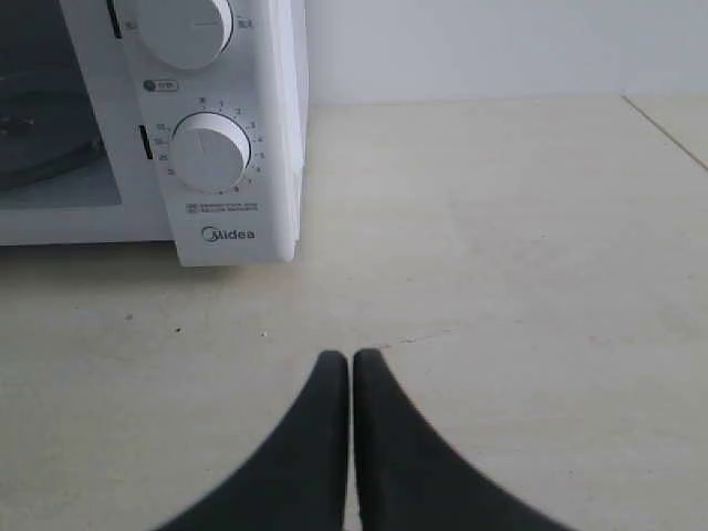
Question: Distance of the spot at (395, 329) from the lens in centimetres? Number only.
Answer: 37

Question: Depth estimate for the Midea logo, please. (Unit: centimetres) Number only. Answer "N/A" if you can't see it.
Answer: 37

Question: For my depth test, please say which of the spot at (471, 60) and the spot at (162, 229) is the farther object.
Answer: spot at (471, 60)

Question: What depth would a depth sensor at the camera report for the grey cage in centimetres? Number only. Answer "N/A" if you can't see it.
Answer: N/A

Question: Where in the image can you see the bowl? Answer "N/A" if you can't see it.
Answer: N/A

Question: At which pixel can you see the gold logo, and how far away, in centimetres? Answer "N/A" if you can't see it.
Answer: N/A

